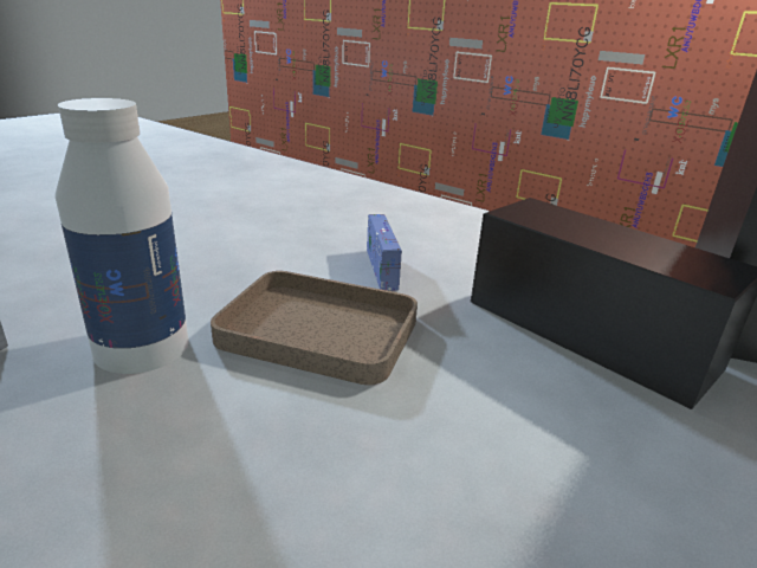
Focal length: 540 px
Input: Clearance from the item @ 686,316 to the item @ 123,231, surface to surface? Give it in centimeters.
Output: 17.2 cm
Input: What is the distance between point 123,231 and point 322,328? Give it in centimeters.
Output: 11.8 cm
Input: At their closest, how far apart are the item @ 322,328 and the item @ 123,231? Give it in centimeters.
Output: 1.2 cm
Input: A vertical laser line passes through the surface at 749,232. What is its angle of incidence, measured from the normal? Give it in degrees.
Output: 90°
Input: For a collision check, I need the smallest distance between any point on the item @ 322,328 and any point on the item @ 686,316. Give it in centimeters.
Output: 4.3 cm
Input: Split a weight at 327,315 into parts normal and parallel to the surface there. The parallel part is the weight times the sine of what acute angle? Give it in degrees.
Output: 0°
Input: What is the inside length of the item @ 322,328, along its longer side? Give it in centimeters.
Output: 9.7 cm
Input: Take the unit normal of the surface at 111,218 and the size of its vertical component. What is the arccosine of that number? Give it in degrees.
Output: 90°
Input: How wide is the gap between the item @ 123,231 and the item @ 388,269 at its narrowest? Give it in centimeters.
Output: 12.3 cm
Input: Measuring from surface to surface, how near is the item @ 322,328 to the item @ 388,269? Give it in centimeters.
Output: 2.0 cm
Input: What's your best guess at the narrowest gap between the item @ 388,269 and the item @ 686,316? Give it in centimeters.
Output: 4.7 cm
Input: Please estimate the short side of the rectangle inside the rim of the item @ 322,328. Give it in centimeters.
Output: 7.2 cm
